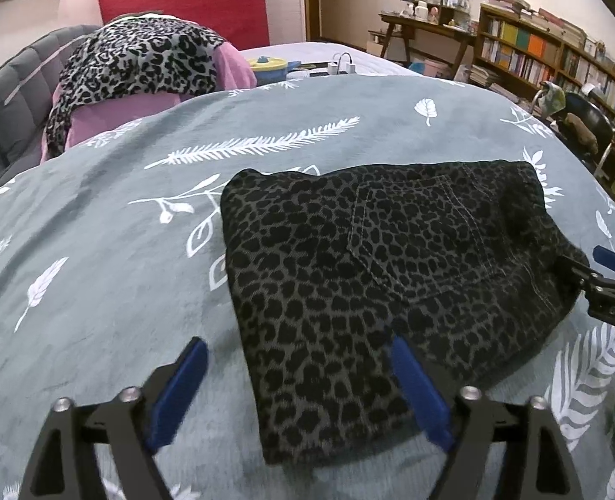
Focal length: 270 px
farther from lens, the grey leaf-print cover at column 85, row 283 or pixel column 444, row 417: The grey leaf-print cover at column 85, row 283.
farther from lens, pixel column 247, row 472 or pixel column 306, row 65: Pixel column 306, row 65.
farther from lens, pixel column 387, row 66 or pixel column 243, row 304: Pixel column 387, row 66.
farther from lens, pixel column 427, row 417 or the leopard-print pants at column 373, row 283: The leopard-print pants at column 373, row 283.
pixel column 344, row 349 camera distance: 13.2 cm.
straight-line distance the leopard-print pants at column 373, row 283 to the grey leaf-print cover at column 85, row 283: 26.4 cm.
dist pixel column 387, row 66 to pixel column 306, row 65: 56.9 cm.
